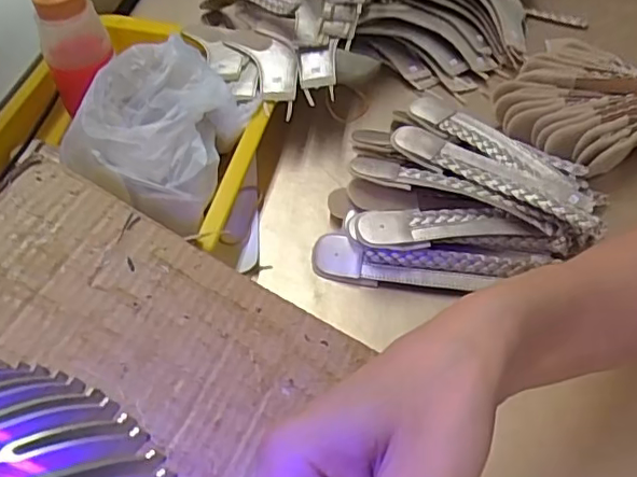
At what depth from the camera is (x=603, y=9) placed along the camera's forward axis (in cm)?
61.9

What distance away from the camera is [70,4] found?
419mm

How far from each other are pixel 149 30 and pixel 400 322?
328mm

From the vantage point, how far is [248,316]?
35.2 centimetres

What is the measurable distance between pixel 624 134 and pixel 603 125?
1.6cm

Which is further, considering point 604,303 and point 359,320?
point 359,320

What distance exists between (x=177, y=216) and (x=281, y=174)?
0.343 feet

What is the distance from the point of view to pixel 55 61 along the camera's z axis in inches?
17.44

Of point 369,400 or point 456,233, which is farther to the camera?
point 456,233

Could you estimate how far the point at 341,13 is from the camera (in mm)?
493

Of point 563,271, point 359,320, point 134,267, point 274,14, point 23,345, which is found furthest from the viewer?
point 274,14

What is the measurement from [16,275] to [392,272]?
0.228m

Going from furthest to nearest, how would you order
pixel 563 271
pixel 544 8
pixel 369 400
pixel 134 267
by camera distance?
pixel 544 8
pixel 134 267
pixel 563 271
pixel 369 400

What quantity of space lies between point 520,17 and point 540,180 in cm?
24.2

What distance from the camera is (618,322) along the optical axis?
279mm

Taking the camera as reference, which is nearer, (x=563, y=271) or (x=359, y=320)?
(x=563, y=271)

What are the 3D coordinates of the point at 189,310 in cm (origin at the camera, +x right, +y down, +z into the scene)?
(-7.2, 4.0, 34.0)

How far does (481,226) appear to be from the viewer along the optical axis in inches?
16.07

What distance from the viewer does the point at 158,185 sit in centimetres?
38.6

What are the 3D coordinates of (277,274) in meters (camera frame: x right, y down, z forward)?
(-0.028, 0.024, 0.419)

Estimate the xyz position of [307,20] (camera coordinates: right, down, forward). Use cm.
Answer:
(-0.9, -17.5, 48.9)

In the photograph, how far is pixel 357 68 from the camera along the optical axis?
0.547 metres

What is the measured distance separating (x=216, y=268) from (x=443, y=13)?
0.343 m
